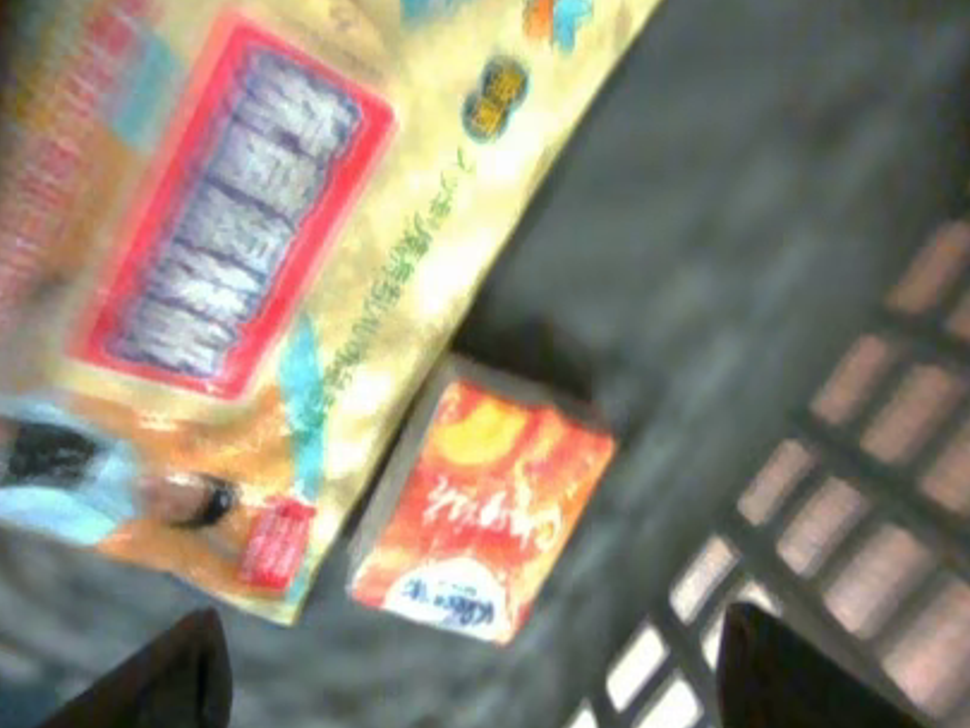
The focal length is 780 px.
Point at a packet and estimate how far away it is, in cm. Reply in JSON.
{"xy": [288, 108], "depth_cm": 17.9}
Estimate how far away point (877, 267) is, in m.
0.226
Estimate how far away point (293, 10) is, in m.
0.173
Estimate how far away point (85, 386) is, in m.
0.192
